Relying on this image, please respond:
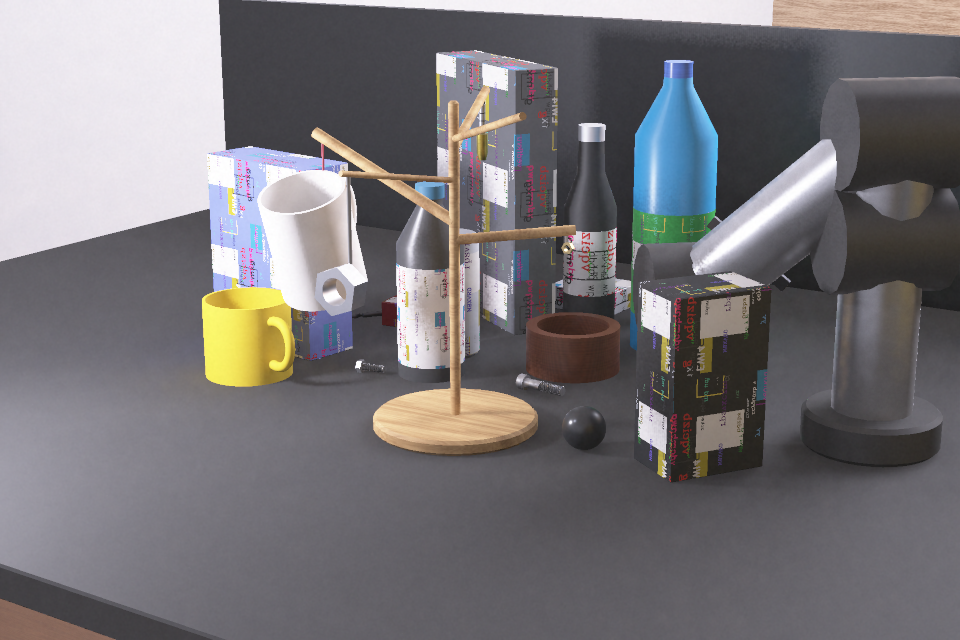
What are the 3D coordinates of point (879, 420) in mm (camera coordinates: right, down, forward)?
(353, 89, 1367)

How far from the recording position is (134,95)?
3.913 metres

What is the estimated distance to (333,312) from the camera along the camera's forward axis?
4.351ft

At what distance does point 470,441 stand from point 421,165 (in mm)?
940

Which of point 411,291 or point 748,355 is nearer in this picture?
point 748,355

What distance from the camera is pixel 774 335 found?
5.732ft

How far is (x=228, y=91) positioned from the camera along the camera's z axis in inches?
95.51

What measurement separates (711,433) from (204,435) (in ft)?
1.532

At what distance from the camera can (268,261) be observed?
1.669 meters

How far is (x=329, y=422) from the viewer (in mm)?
1470

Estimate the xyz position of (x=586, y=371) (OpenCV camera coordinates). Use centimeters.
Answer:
(10.9, 5.3, 158.0)

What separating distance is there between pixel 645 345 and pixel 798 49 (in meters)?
0.718

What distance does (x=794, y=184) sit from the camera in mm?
1355

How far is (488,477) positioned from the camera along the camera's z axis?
4.375 feet

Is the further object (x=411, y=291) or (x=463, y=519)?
(x=411, y=291)

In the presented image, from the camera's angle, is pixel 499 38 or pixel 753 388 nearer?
pixel 753 388

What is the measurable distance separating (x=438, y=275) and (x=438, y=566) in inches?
17.93
